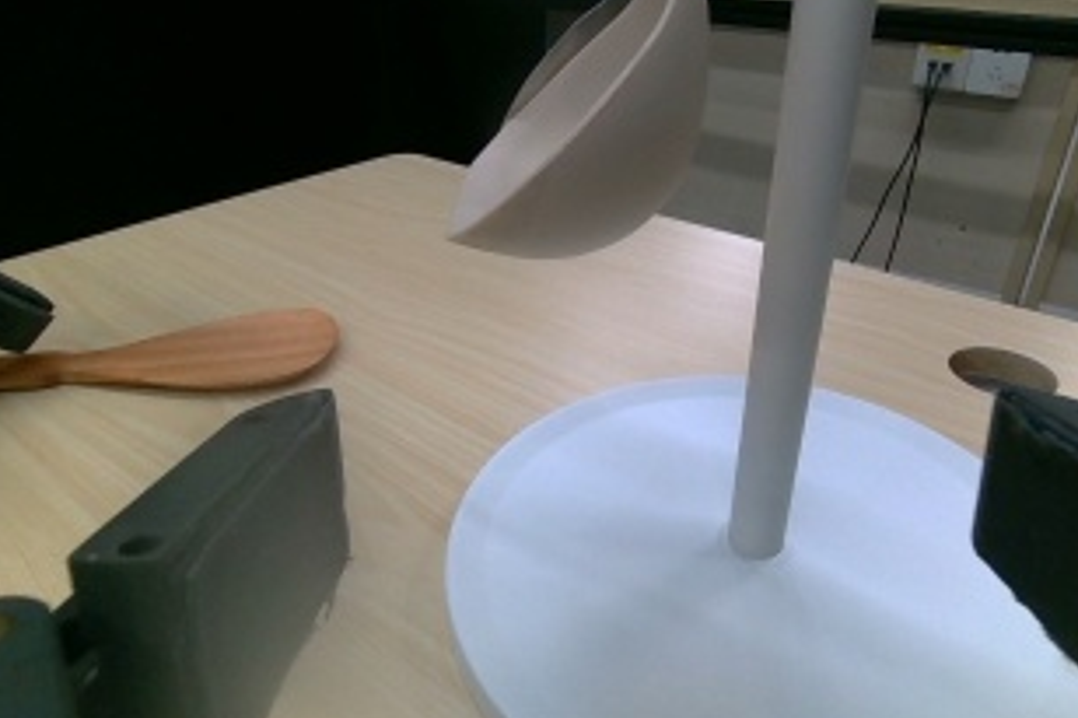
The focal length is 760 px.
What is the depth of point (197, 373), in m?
0.370
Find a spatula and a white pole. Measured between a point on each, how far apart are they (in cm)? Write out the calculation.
Spatula: pixel (253, 351), depth ≈ 38.8 cm
White pole: pixel (831, 33), depth ≈ 17.1 cm
Gap in the image plane ≈ 23.5 cm
Depth gap = 38.8 − 17.1 = 21.7 cm
Total distance = √(gap in the image plane² + depth gap²) = √(23.5² + 21.7²) = 32.0 cm
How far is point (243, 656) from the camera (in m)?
0.071
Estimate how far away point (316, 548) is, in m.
0.088
